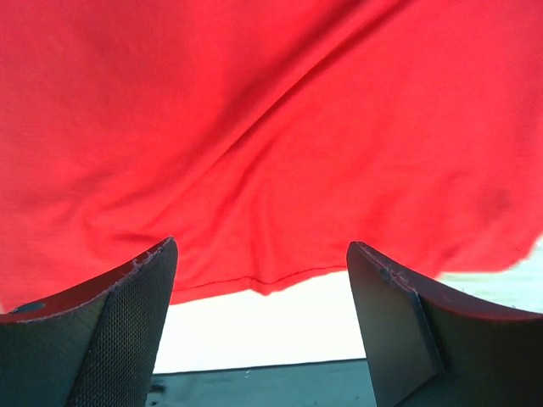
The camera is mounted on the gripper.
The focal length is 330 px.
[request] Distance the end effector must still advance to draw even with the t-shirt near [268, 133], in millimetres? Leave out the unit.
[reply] 132
